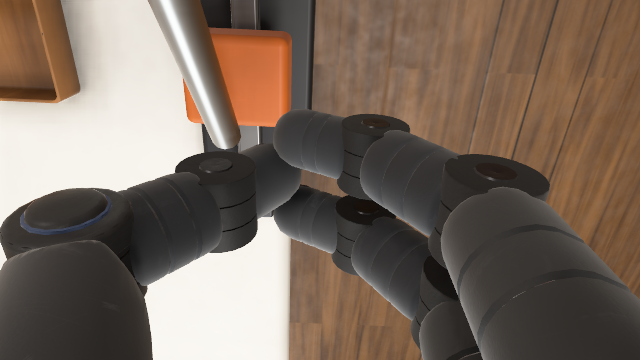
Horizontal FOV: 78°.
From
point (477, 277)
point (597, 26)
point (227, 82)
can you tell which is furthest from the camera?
point (597, 26)

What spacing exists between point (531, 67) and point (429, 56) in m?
0.29

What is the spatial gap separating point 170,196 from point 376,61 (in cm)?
107.5

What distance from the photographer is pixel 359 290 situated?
4.876ft

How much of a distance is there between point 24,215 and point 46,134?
0.36 meters

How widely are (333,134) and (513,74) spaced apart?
46.13 inches

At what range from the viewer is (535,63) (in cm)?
110.6

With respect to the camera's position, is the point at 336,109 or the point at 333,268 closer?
the point at 336,109

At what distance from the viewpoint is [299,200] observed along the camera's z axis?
142 mm

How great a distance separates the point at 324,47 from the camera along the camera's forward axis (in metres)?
1.09

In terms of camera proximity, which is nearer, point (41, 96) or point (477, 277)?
point (477, 277)

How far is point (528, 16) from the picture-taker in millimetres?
1051

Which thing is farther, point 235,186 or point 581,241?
point 235,186

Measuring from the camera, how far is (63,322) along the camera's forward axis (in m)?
0.06

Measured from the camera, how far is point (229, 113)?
21.2cm

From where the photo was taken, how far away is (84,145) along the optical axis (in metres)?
0.39

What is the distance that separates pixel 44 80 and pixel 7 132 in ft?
0.24

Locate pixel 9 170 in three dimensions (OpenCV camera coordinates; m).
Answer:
(-0.313, -0.010, 0.399)

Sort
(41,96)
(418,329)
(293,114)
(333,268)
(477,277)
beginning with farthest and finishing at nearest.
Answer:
(333,268) → (41,96) → (293,114) → (418,329) → (477,277)

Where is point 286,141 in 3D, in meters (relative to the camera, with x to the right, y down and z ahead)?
(-0.011, -0.013, 0.129)

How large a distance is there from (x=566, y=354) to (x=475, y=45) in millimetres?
1176

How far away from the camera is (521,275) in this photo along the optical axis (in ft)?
0.20

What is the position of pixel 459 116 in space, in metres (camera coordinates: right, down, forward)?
(0.415, -0.189, 1.177)
